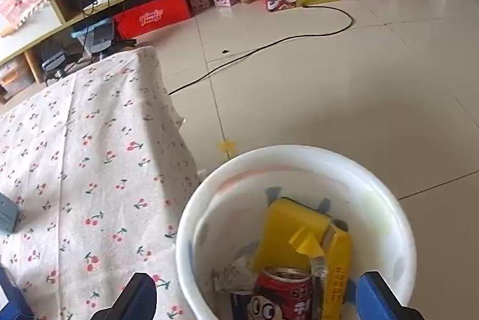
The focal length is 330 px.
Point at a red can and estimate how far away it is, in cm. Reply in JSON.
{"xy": [280, 305], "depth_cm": 29.2}
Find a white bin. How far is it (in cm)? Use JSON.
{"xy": [221, 225], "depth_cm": 30.8}
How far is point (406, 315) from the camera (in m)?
0.083
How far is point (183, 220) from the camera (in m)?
0.241
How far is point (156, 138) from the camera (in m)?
0.324
